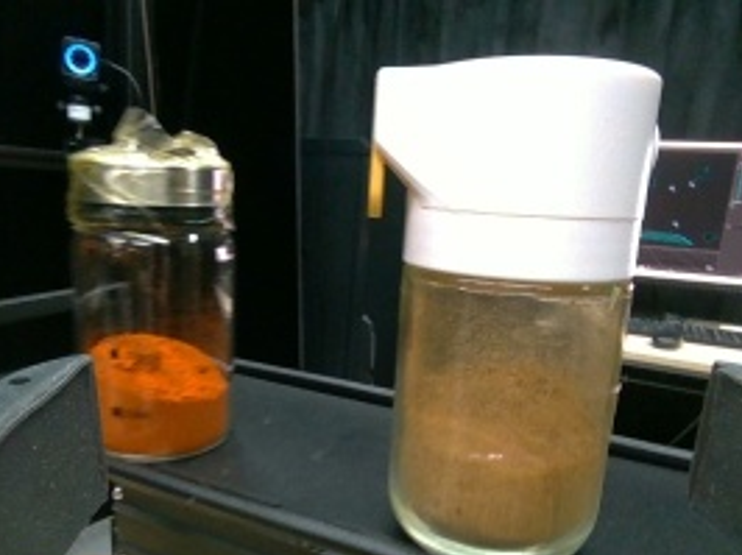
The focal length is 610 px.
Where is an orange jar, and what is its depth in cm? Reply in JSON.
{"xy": [152, 299], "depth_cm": 20.5}
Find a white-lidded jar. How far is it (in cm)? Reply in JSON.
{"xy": [509, 322], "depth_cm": 14.1}
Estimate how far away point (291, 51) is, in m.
1.342
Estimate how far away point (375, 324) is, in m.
1.936
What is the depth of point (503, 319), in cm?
14.1
